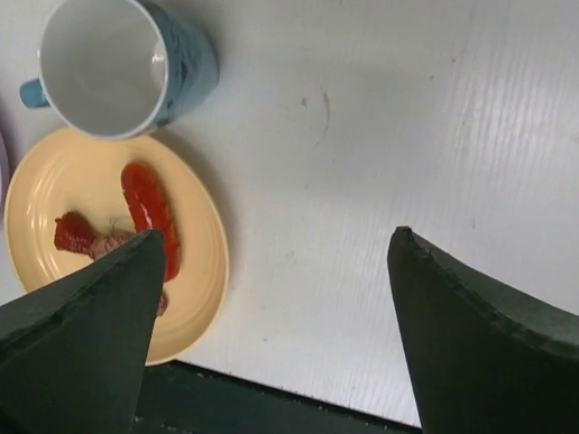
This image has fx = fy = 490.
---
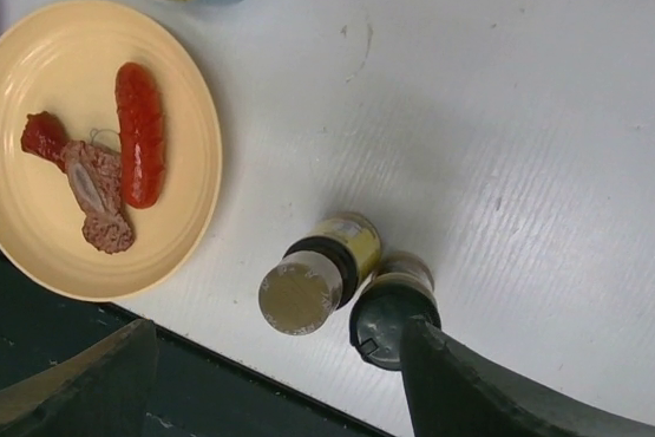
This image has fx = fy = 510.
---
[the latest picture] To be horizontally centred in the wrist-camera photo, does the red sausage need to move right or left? right
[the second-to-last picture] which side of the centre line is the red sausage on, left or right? left
